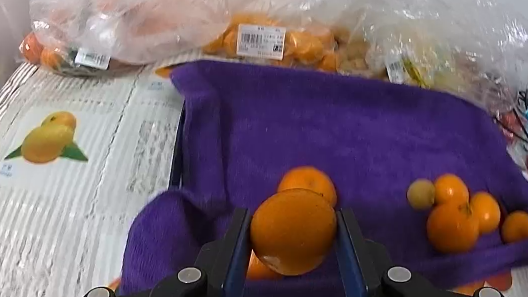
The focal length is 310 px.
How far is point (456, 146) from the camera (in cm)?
31.6
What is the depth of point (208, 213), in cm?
18.6
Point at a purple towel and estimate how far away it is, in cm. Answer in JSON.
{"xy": [254, 122], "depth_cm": 27.5}
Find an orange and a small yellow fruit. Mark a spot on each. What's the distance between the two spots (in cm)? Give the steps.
Orange: pixel (293, 228), depth ≈ 10.2 cm
Small yellow fruit: pixel (421, 189), depth ≈ 23.3 cm
Gap in the image plane ≈ 10.6 cm
Depth gap = 23.3 - 10.2 = 13.1 cm
Straight-line distance = √(gap in the image plane² + depth gap²) = √(10.6² + 13.1²) = 16.9 cm
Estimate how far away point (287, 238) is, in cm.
10.1
